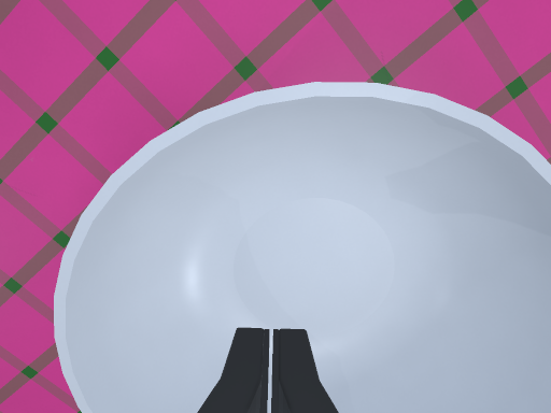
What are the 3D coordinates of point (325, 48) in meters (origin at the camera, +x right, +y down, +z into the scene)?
(0.016, -0.049, 0.137)

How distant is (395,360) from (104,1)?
160 mm

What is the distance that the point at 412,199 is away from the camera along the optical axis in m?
0.147

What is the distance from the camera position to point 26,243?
164mm

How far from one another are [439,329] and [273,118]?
0.103 metres

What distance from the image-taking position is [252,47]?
0.451ft

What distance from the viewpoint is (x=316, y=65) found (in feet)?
0.457

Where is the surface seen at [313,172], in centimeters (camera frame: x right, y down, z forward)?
(1.3, -1.1, 14.7)

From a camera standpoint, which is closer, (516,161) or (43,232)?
(516,161)

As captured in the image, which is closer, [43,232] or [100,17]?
[100,17]

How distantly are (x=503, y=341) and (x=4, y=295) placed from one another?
0.605 feet

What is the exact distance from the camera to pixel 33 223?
0.161m

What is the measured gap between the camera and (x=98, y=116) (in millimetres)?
146

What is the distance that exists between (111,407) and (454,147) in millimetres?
127

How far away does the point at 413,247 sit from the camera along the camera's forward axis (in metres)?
0.158

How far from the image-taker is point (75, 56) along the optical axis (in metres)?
0.139

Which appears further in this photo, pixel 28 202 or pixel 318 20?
pixel 28 202

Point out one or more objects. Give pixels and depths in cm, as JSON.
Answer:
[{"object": "bowl", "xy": [321, 248], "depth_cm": 15.9}]
